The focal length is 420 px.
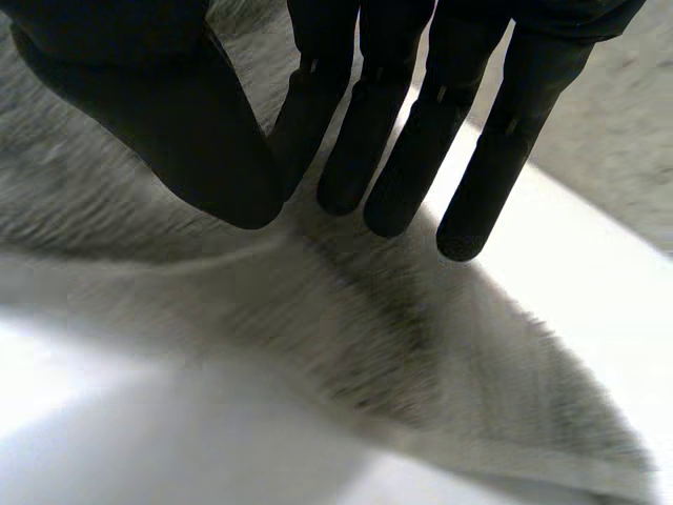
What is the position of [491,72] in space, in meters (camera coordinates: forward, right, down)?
(0.587, 0.226, -0.253)

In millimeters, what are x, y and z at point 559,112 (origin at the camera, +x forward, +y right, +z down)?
(542, 299, -181)

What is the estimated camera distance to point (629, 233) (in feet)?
1.679

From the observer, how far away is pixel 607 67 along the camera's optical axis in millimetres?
501

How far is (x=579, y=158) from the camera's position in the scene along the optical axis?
1.763 ft

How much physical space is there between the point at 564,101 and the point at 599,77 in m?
0.045

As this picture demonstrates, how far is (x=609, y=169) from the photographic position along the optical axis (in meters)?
0.519

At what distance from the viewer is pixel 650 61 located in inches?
18.67

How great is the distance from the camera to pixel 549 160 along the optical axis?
0.562 metres

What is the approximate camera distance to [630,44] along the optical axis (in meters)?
0.482

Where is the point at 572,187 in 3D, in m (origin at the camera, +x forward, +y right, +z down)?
(0.549, 0.320, -0.082)

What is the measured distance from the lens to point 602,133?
0.517 metres

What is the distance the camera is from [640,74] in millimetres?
482
